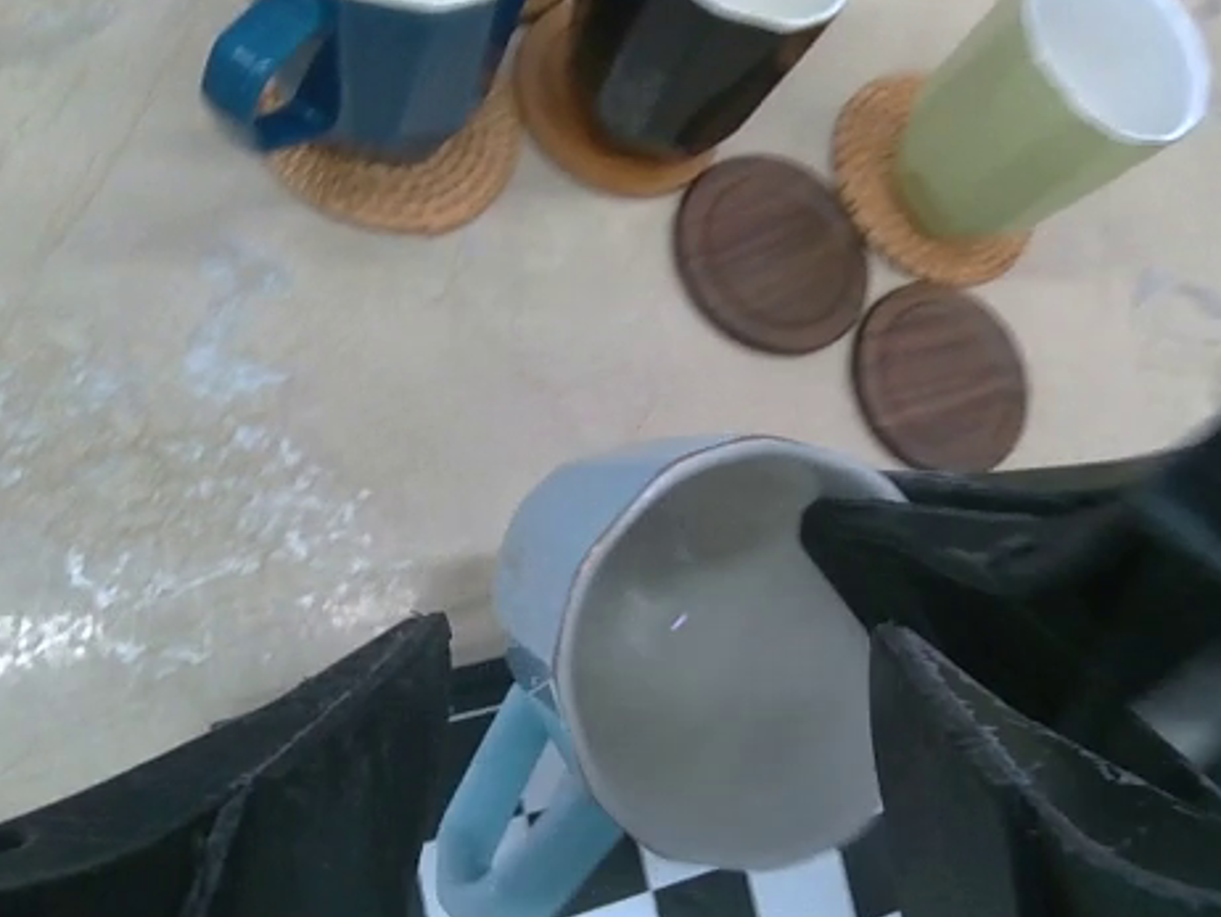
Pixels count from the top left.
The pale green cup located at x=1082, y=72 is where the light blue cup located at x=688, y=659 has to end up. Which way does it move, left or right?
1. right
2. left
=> 1. right
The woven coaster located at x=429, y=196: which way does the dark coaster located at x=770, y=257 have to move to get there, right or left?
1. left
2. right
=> 1. left
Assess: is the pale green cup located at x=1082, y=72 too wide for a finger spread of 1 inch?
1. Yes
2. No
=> 1. Yes
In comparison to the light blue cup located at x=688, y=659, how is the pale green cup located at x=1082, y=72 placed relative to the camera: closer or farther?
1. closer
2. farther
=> 2. farther
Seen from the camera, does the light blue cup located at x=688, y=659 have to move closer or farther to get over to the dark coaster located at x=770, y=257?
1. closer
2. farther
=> 2. farther
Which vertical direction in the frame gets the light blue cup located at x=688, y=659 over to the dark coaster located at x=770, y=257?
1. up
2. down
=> 1. up
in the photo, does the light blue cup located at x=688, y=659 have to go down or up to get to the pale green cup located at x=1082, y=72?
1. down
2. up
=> 2. up
